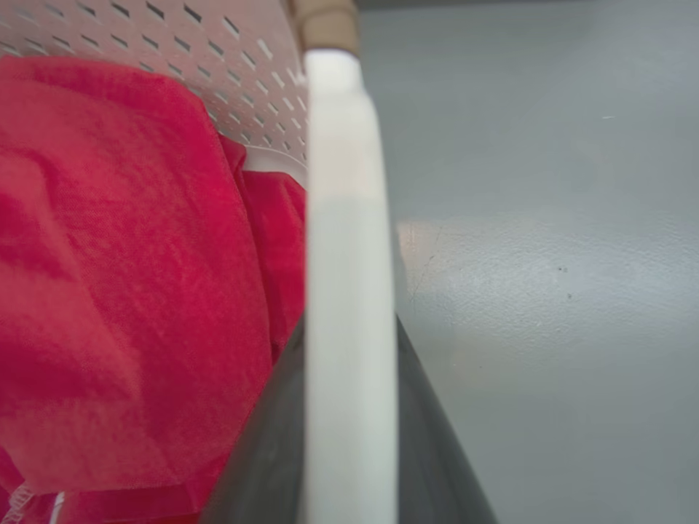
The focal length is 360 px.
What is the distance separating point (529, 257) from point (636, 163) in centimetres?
6.9

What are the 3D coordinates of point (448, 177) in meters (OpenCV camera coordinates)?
(0.054, -0.046, 0.197)

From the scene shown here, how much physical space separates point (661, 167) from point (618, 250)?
0.149 ft

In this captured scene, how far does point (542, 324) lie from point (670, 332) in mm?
61

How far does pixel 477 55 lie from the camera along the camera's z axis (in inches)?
7.80

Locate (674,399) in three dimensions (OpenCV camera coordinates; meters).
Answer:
(0.163, 0.068, 0.164)

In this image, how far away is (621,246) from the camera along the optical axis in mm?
175

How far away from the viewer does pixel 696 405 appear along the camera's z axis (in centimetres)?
16.0

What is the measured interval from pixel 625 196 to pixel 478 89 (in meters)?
0.09

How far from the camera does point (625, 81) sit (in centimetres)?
17.9

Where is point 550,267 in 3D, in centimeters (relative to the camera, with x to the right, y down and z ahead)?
(10.5, 0.3, 18.4)

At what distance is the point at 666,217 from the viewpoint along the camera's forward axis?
0.17 meters

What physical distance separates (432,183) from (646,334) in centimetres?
13.4

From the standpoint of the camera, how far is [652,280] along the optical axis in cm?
17.0

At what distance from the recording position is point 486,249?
0.627 feet

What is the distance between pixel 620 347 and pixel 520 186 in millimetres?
98

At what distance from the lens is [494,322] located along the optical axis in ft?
0.60

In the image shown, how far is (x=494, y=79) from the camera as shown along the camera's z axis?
0.20 m
